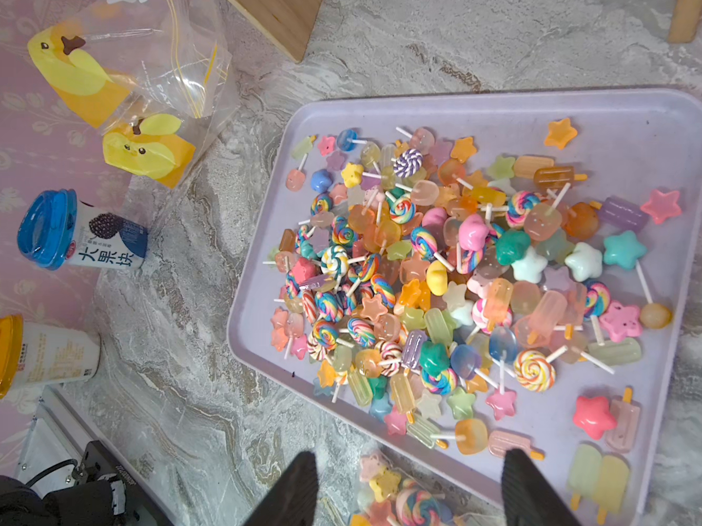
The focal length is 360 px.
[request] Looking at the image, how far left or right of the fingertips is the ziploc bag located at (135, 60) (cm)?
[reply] 27.2 centimeters left
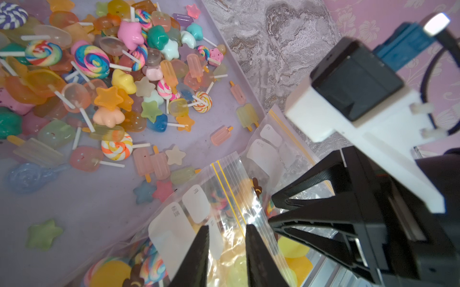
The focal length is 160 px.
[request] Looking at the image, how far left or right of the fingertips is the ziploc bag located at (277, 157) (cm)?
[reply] 5.8 centimeters right
